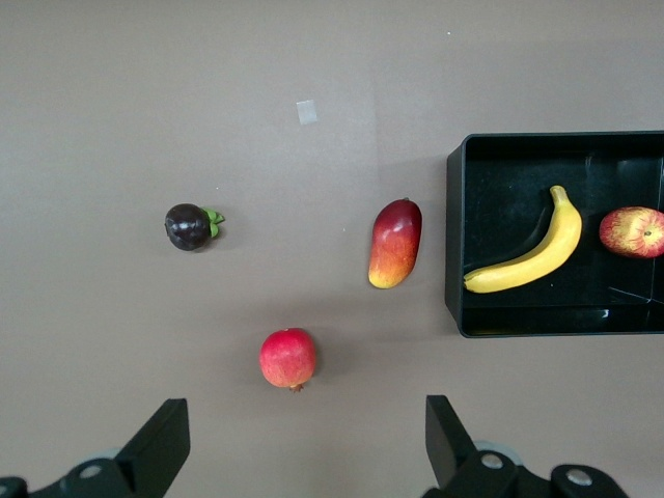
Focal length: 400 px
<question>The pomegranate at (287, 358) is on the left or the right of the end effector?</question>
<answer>Relative to the gripper, the pomegranate at (287, 358) is on the left.</answer>
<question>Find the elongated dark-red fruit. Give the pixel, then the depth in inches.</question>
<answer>(394, 244), 20.3 in</answer>
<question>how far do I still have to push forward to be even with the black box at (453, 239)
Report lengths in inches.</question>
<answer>The black box at (453, 239) lies ahead of the gripper tips, along the gripper axis, by 14.2 in.</answer>
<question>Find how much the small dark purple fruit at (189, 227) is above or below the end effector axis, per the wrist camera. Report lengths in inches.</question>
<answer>Relative to where the jaws point in the wrist view, the small dark purple fruit at (189, 227) is 2.5 in up.</answer>
